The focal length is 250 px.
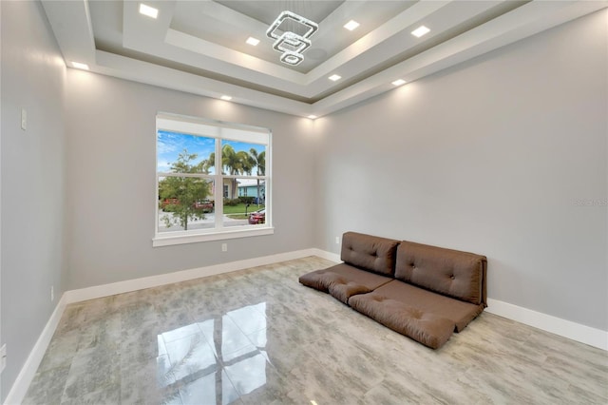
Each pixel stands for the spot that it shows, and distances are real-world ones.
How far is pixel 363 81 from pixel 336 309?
3.25 m

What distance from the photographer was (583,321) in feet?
7.40

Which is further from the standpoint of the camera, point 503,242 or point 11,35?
point 503,242

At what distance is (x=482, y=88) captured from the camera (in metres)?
2.87

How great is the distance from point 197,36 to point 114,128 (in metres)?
1.59

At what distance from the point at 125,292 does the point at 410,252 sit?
12.4 ft

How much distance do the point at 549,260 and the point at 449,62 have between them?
2.37 metres

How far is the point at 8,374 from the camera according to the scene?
57.7 inches

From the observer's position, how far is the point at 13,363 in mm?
1558

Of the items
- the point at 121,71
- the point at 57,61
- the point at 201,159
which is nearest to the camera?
the point at 57,61

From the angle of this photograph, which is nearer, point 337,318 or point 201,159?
point 337,318

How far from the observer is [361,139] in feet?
14.2

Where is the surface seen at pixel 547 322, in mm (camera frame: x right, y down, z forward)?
(2337, 1153, 2438)

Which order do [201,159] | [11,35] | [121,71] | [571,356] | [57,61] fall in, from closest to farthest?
[11,35]
[571,356]
[57,61]
[121,71]
[201,159]

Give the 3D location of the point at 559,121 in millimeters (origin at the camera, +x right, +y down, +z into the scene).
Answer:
(2398, -764, 2389)

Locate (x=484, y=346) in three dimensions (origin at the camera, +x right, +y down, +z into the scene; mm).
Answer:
(1572, 1250, 2207)

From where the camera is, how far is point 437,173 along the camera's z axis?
3314mm

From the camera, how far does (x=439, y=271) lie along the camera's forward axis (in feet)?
9.84

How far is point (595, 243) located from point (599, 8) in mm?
1996

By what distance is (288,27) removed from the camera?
2939 millimetres

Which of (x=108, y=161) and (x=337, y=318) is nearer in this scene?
(x=337, y=318)

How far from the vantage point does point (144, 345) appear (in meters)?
2.22

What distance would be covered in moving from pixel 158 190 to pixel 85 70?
1651 millimetres
